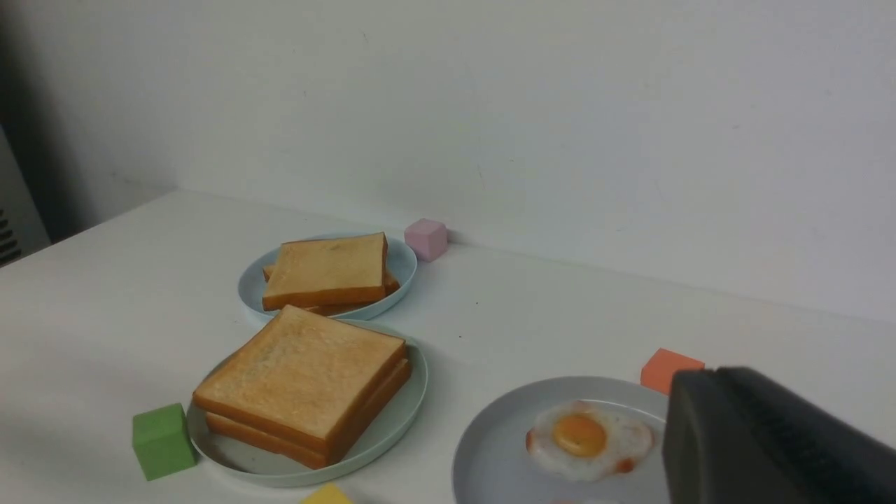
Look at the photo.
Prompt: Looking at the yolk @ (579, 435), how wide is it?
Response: ~0.037 m

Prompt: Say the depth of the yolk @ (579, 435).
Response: ~0.450 m

